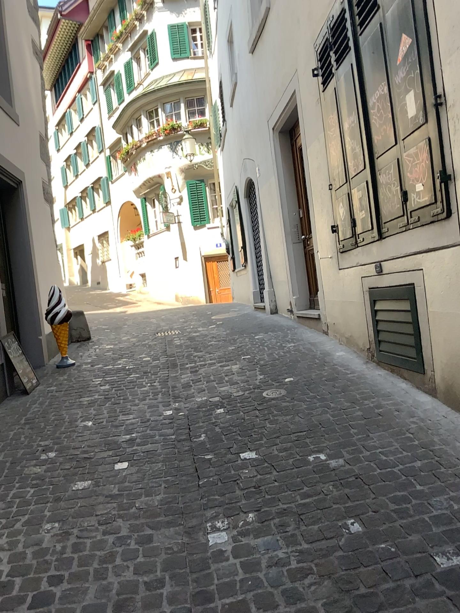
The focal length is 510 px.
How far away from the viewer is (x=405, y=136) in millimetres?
3373

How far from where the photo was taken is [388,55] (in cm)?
338

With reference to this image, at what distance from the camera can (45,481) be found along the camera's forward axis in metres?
2.97

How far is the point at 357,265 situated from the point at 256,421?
5.98 ft

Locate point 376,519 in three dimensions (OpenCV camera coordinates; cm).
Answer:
(63, 93, 221)

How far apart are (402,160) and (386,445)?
1.85 m

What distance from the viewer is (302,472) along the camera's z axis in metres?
2.72

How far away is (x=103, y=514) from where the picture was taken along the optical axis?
253 cm

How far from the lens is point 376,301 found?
167 inches

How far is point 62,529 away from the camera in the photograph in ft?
7.99

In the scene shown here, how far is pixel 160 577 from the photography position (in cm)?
203

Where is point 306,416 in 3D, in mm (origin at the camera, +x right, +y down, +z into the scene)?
(511, 756, 3459)

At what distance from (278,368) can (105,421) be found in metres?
1.65

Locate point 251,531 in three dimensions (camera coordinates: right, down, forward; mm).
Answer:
(91, 1000, 2258)

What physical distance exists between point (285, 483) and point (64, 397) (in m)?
2.66

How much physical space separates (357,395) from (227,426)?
1.00m

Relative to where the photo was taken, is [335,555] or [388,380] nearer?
[335,555]

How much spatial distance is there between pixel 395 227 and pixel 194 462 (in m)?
2.12

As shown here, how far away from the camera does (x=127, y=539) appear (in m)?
2.31
